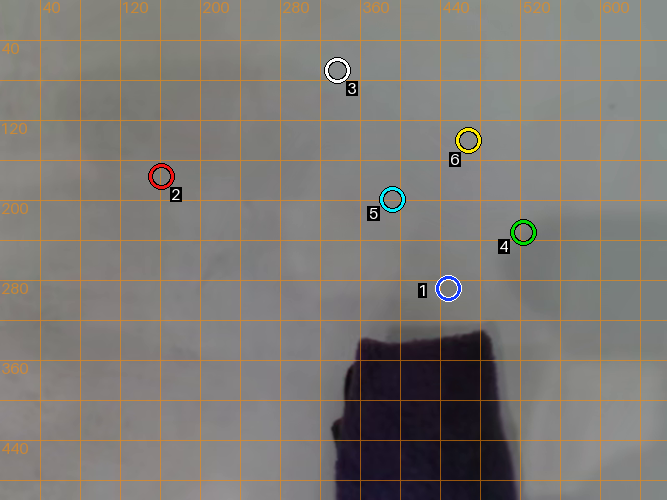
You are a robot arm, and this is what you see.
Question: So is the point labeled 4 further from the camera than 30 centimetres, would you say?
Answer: no

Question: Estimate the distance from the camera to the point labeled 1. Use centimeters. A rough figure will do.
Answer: ~25 centimetres

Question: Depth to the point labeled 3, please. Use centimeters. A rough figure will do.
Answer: ~26 centimetres

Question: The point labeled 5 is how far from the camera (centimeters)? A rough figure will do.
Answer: ~25 centimetres

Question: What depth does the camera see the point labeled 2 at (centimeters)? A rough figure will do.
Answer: ~26 centimetres

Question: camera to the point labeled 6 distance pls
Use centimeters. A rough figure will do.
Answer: ~25 centimetres

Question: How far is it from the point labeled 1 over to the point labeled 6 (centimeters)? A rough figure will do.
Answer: ~6 centimetres

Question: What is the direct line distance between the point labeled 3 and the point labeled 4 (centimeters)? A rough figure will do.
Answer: ~10 centimetres

